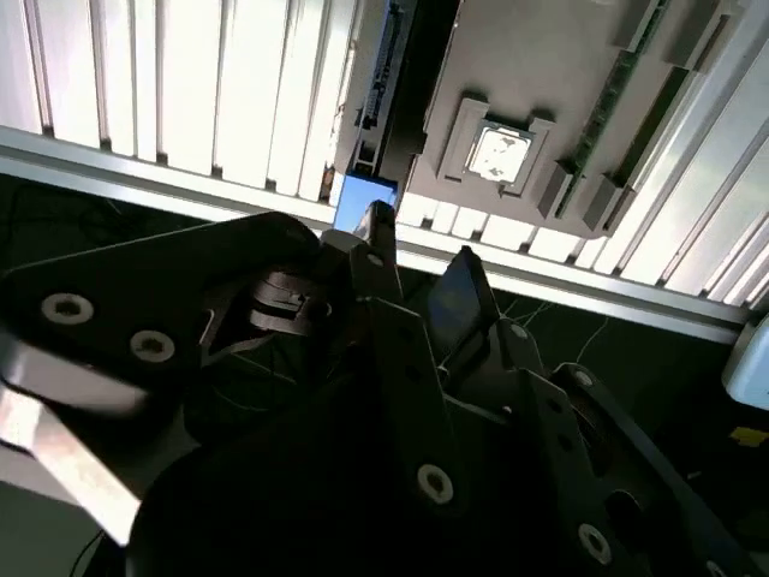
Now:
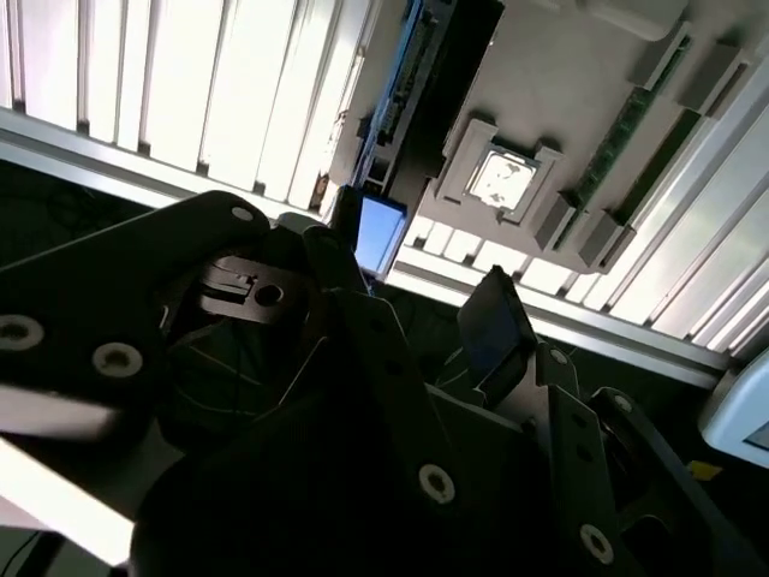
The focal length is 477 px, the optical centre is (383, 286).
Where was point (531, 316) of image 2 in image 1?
[542, 286]
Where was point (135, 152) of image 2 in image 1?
[154, 162]
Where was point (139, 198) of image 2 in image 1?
[163, 205]
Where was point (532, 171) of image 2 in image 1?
[527, 142]
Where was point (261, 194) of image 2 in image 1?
[273, 190]
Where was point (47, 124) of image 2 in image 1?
[74, 145]
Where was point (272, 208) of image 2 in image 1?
[284, 203]
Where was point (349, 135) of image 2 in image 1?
[348, 126]
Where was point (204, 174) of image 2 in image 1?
[219, 177]
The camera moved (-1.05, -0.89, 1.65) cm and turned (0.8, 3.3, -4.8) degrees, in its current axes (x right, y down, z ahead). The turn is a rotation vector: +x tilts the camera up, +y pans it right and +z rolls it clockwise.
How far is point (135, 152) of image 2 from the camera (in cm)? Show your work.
In image 1: (154, 162)
Lens distortion: small
Corrected for the turn = (154, 162) rotated by (-0.8, -3.3, 4.8) degrees = (132, 145)
Parallax in y = 145 − 152 = -7 px, too small to triangulate
Estimated depth ≈ 31.7 cm
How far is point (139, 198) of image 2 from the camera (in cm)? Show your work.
In image 1: (163, 205)
Lens distortion: small
Corrected for the turn = (163, 205) rotated by (-0.8, -3.3, 4.8) degrees = (137, 190)
Parallax in y = 190 − 198 = -8 px, too small to triangulate
Estimated depth ≈ 33.3 cm
